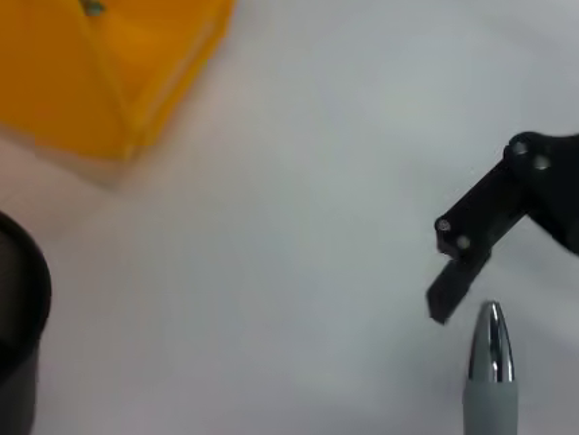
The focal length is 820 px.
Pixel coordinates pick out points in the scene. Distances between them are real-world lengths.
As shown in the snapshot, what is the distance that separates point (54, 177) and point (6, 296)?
0.123 m

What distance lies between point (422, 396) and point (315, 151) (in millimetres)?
156

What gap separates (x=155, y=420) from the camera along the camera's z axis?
36.7cm

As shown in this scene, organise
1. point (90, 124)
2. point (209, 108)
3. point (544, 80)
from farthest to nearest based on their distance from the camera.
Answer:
point (544, 80), point (209, 108), point (90, 124)

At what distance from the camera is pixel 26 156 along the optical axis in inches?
17.04

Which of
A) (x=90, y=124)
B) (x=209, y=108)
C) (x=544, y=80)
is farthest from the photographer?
(x=544, y=80)

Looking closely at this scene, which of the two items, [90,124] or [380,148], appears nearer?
[90,124]

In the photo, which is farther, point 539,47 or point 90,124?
point 539,47

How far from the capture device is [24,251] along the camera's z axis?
29.1cm

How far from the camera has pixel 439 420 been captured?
39.7 centimetres

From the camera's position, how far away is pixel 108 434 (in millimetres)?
358

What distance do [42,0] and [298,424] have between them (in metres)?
0.218

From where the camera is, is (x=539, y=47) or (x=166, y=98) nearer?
(x=166, y=98)

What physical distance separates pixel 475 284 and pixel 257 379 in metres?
0.137

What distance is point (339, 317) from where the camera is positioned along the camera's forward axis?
41.8 centimetres

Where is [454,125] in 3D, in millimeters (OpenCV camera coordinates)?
(104, -58, 518)

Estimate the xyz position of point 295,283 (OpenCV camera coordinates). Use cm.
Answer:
(0.3, 3.4, 42.4)

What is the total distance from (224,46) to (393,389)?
0.240m

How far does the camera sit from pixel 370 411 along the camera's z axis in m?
0.392

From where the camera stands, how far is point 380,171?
0.482 meters

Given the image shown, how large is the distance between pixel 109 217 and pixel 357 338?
141 millimetres

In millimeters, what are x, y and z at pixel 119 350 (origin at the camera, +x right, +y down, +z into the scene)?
(-79, 62, 382)

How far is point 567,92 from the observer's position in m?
0.560
